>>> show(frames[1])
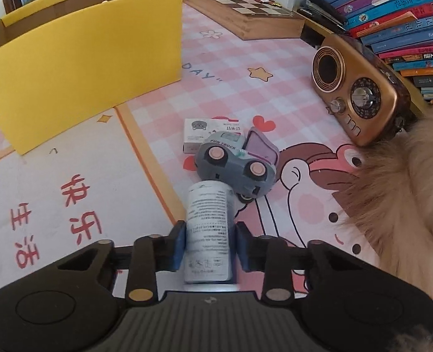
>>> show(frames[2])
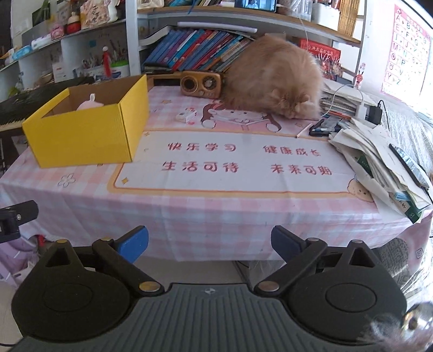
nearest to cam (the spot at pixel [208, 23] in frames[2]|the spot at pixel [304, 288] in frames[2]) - the spot at pixel [304, 288] in frames[2]
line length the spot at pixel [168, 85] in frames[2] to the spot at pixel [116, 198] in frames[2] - 24.2 inches
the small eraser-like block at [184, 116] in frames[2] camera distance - 18.5 inches
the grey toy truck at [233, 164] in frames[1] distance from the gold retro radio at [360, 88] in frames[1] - 6.8 inches
